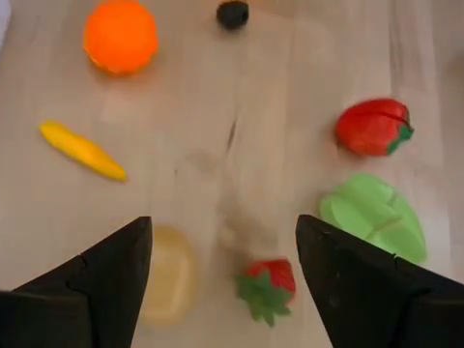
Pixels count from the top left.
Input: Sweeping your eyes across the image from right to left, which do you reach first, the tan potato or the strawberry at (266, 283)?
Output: the strawberry
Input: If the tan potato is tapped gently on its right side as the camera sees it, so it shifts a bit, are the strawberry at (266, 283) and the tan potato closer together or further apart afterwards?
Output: further apart
